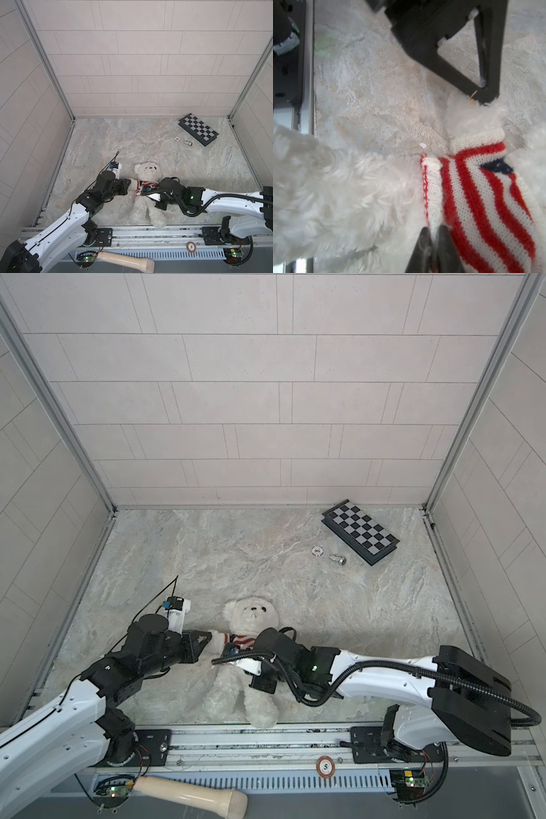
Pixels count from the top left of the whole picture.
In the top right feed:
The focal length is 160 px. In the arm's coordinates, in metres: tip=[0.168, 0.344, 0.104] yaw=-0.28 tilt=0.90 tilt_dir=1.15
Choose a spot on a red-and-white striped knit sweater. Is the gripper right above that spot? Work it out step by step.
Red-and-white striped knit sweater: at (477, 201)
Spot straight below the gripper: (428, 235)
Error right in the picture ≈ 0.033 m
Error up in the picture ≈ 0.018 m
Picture right, in the arm's axes = (cos(yaw), sin(yaw)) = (cos(-0.28), sin(-0.28)) = (0.961, -0.276)
Picture up, in the arm's axes = (-sin(yaw), cos(yaw)) = (0.276, 0.961)
Move = error right × picture right + error up × picture up = 0.033 × (0.961, -0.276) + 0.018 × (0.276, 0.961) = (0.037, 0.008) m
Goal = tip + move = (0.168, 0.344) + (0.037, 0.008) = (0.205, 0.352) m
Distance to move = √(0.037² + 0.008²) = 0.038 m
Lined up (within 0.02 m)? 0.038 ≥ 0.02, so no
